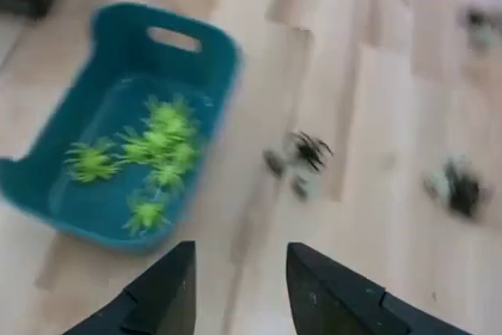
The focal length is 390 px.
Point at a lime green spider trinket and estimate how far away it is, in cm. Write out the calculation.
Position in the image: (91, 165)
Opposite edges: (68, 166), (109, 157)
Size in the image = √((109 − 68)² + (166 − 157)²) = 42 px
True size ≈ 2.7 cm
Depth = focal length × true size / size in the image = 390 × 2.7 / 42 = 25.1 cm
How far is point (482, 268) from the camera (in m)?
0.26
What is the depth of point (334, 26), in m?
0.34
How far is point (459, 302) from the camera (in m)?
0.24
